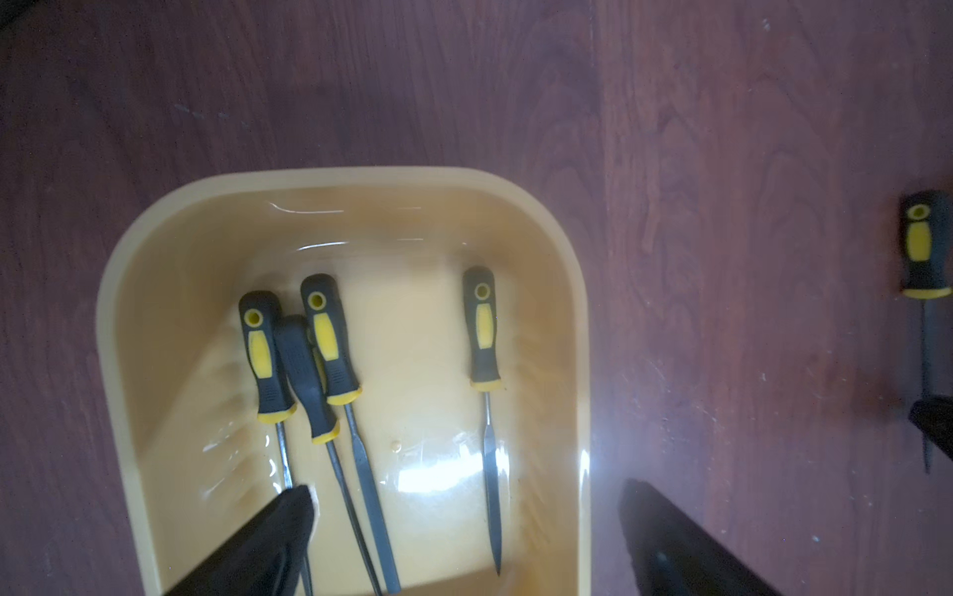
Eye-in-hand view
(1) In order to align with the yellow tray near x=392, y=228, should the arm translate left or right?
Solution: left
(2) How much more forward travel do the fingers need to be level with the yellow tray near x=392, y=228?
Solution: 111 millimeters
